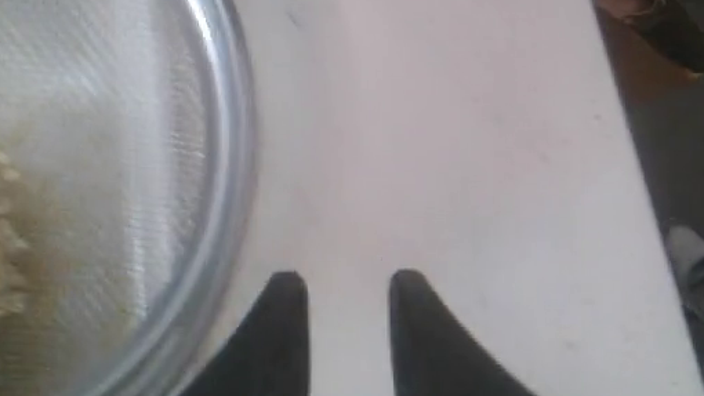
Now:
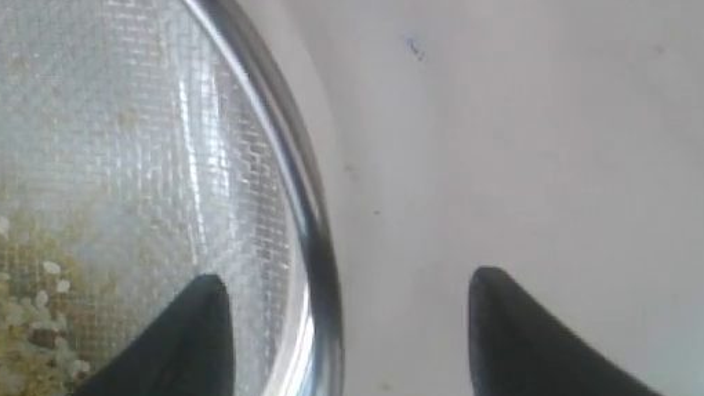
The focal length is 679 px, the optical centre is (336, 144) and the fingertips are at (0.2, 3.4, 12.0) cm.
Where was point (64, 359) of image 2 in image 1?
[4, 237]
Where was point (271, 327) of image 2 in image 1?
[186, 227]
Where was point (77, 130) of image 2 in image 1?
[32, 52]
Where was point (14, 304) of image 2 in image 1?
out of view
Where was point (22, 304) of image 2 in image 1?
out of view
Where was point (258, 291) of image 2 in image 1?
[175, 191]
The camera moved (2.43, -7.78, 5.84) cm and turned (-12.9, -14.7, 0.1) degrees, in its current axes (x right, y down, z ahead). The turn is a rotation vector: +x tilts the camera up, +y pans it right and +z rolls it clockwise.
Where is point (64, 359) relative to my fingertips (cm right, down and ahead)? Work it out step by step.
Same point in image 1: (4, 237)
Lens distortion: small
Without the rotation = (4, 237) rotated by (12.9, 14.7, -0.1) degrees = (201, 82)
Shift in y = 82 − 359 = -277 px
Pixels from centre = 82 − 144 = -62 px
Depth = (focal length × move down − pixels from centre × move ahead) / shift = (679 × (-7.78) − (-62) × 5.84) / (-277) = (-5282.62 − (-362.08)) / (-277) = -4920.54 / (-277) = 17.8 cm
Right of the camera = (x − centre x) × depth / focal length = (64 − 336) × 17.8 / 679 = -7.1 cm
Down from the camera = (y − centre y) × depth / focal length = (359 − 144) × 17.8 / 679 = 5.6 cm
Offset = (right, down, depth) − fingertips = (-7.1, 5.6, 17.8) − (0.2, 3.4, 12.0) = (-7.3, 2.2, 5.8) cm
Between the fingers? no
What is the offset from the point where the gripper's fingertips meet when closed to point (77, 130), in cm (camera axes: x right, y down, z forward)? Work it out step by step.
Same point in image 1: (32, 52)
Lens distortion: small
Without the rotation = (32, 52) rotated by (12.9, 14.7, -0.1) degrees = (213, -98)
Shift in y = -98 − 130 = -228 px
Pixels from centre = -98 − 144 = -242 px
Depth = (focal length × move down − pixels from centre × move ahead) / shift = (679 × (-7.78) − (-242) × 5.84) / (-228) = (-5282.62 − (-1413.28)) / (-228) = -3869.34 / (-228) = 17.0 cm
Right of the camera = (x − centre x) × depth / focal length = (77 − 336) × 17.0 / 679 = -6.5 cm
Down from the camera = (y − centre y) × depth / focal length = (130 − 144) × 17.0 / 679 = -0.4 cm
Offset = (right, down, depth) − fingertips = (-6.5, -0.4, 17.0) − (0.2, 3.4, 12.0) = (-6.7, -3.8, 5.0) cm
Between the fingers? no
